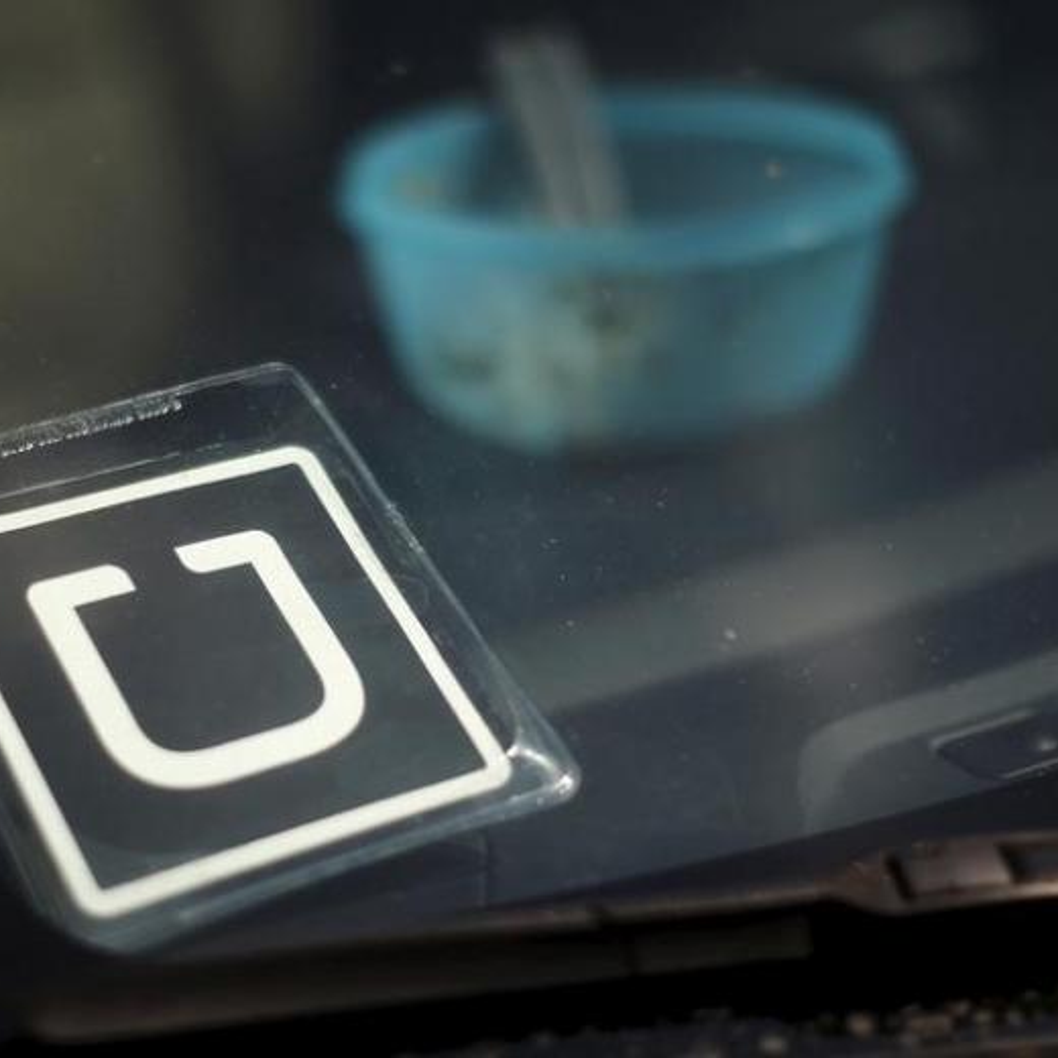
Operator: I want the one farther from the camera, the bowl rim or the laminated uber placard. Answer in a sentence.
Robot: Seen from the camera, of the bowl rim and the laminated uber placard the further one is the bowl rim.
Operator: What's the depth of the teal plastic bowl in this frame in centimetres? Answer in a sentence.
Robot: The camera's distance to the teal plastic bowl comes out to 75.1 centimetres.
